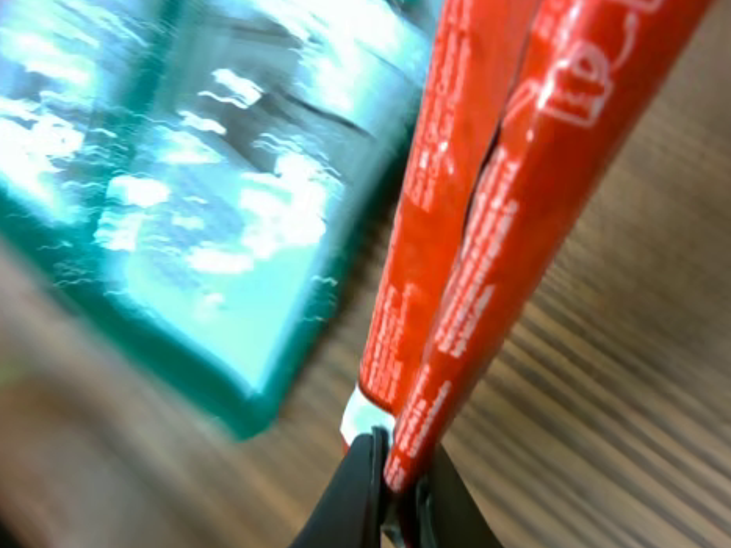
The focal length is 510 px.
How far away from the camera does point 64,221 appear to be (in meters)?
0.15

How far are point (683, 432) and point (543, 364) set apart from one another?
2.9cm

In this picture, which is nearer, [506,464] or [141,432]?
[506,464]

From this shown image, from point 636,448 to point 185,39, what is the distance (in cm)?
12.9

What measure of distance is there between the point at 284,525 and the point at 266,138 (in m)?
0.11

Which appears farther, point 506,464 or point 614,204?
point 506,464

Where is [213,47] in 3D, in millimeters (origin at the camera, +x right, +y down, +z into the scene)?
(-32, -48, 110)

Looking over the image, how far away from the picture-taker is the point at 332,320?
0.13 meters

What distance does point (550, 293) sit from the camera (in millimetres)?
101

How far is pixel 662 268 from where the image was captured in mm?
91

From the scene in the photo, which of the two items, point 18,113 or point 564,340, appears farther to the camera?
point 18,113

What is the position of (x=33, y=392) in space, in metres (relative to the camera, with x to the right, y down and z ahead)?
(-0.125, 0.045, 0.199)

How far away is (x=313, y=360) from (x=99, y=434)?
0.10 m

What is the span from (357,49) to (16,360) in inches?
7.21

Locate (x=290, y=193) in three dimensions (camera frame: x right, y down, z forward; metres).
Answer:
(-0.016, -0.017, 0.108)

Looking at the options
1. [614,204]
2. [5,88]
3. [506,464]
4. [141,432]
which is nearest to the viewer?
[614,204]

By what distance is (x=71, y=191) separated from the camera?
0.14 m

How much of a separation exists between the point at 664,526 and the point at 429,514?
0.222ft

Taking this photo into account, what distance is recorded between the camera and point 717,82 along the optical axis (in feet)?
0.27

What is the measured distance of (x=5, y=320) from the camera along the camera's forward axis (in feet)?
0.65

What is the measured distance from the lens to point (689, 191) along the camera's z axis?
8.6 cm

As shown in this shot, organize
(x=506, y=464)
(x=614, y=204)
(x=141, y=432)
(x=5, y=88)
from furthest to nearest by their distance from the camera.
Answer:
(x=141, y=432) → (x=5, y=88) → (x=506, y=464) → (x=614, y=204)

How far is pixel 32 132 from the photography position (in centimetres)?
14.4
